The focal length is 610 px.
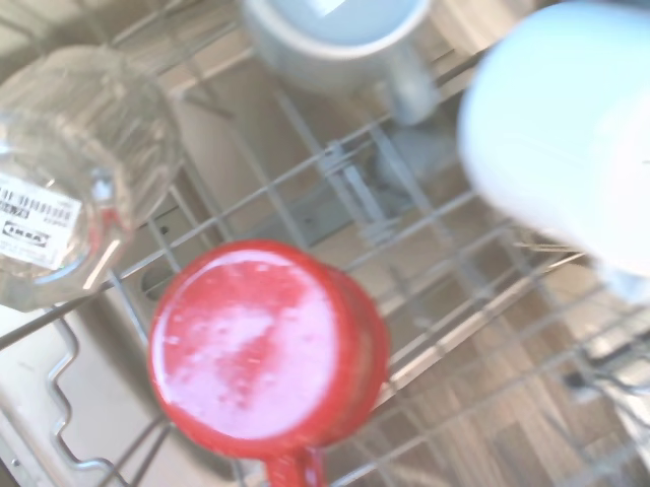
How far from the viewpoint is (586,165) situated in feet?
0.685

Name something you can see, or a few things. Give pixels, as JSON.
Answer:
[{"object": "glass", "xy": [76, 172]}]

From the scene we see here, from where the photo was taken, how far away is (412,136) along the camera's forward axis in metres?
0.327

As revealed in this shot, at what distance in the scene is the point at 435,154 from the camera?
32.9 centimetres

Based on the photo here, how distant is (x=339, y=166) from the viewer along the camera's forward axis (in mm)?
325

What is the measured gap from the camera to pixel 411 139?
0.327 metres

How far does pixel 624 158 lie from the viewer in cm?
19.8

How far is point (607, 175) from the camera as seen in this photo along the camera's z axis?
0.660ft

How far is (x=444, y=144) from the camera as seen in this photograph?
329 mm
